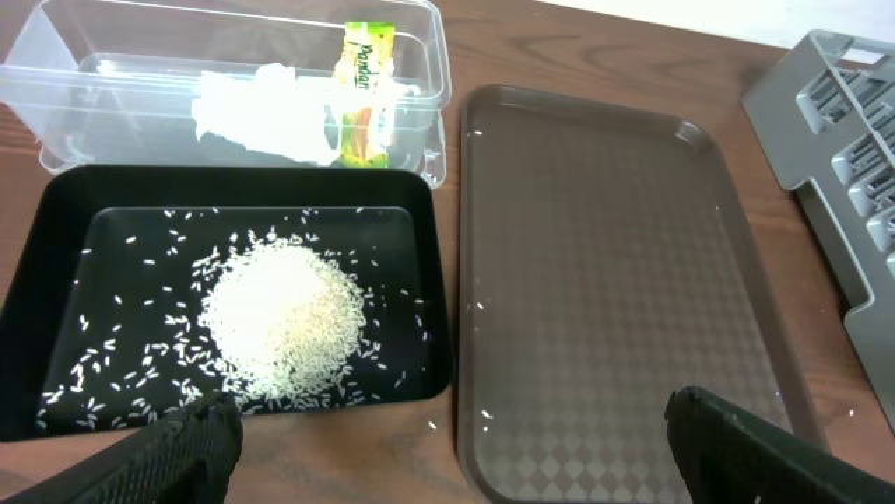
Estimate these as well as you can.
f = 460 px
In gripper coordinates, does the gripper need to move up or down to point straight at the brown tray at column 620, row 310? down
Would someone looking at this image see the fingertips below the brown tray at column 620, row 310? yes
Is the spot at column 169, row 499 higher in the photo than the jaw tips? no
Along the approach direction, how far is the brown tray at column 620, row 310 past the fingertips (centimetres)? 26.7 centimetres
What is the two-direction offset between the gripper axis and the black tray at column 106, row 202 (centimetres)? left 26.7 centimetres, down 4.6 centimetres
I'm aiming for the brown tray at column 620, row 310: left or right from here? right
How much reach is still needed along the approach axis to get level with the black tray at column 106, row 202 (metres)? 0.259 metres
